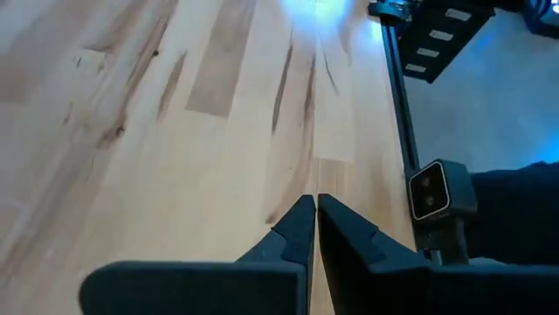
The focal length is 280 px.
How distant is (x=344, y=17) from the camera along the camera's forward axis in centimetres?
43.1

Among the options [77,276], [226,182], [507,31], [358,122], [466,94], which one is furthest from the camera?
[507,31]

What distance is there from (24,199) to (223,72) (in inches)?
8.31

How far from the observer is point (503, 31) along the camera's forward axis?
194.2 cm

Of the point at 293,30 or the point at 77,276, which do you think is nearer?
the point at 77,276

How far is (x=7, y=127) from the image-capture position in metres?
0.237

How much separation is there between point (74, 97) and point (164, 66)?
90 millimetres

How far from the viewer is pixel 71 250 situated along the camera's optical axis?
200 mm

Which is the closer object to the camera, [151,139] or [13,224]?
[13,224]

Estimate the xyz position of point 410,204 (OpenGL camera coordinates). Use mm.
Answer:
(126, -44, -277)

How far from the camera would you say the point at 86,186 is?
0.738 ft

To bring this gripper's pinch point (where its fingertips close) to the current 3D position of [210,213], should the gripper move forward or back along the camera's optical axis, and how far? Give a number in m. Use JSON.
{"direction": "forward", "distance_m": 0.124}

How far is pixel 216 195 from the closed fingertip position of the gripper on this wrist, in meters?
0.149

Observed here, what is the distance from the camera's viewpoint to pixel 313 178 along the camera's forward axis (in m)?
0.271

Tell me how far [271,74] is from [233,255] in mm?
208

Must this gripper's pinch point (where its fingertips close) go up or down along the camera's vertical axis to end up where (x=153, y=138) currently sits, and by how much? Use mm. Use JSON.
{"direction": "up", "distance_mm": 38}

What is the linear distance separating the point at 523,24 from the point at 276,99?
8.697 ft

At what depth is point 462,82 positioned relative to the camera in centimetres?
155.4

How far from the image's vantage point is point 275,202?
0.822 feet

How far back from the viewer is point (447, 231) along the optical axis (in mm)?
240

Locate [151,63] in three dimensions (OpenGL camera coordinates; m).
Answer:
(-0.141, 0.104, -0.304)

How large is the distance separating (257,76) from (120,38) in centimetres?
15.8

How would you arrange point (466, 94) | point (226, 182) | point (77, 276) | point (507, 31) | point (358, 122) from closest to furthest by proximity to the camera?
point (77, 276) < point (226, 182) < point (358, 122) < point (466, 94) < point (507, 31)

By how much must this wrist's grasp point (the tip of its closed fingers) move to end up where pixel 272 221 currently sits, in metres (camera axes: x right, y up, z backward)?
(-0.018, -0.034, -0.132)

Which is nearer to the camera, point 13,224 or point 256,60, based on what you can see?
point 13,224

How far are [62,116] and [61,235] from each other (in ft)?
0.366

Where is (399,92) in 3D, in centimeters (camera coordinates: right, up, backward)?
(15.2, 8.7, -36.3)
